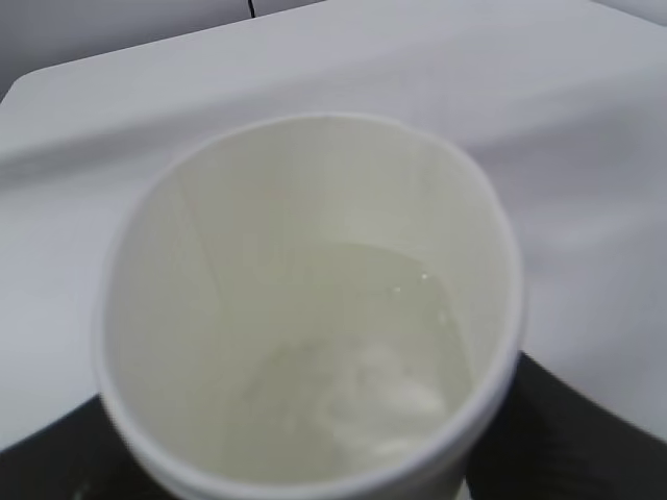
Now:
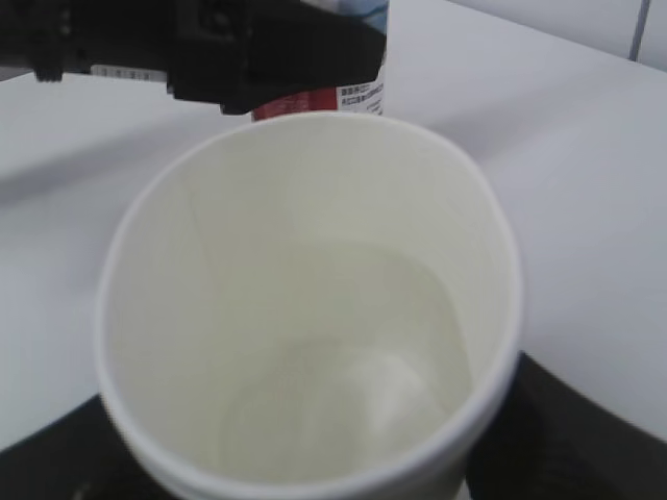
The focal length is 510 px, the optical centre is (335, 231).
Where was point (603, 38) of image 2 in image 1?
out of view
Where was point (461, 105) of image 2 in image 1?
[597, 104]
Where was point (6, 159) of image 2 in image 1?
[137, 117]
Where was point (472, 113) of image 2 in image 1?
[610, 113]
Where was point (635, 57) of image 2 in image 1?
out of view
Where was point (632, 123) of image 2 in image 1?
out of view
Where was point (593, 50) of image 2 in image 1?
out of view
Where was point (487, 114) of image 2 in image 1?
[626, 115]
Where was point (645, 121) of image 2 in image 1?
out of view
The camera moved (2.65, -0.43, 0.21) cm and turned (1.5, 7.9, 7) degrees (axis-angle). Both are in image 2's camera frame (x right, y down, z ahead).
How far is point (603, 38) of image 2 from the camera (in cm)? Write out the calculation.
In image 1: out of view, so can't triangulate
Depth by eye ≈ 43.0 cm
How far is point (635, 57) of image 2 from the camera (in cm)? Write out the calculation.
In image 1: out of view, so can't triangulate
Depth by eye ≈ 41.1 cm
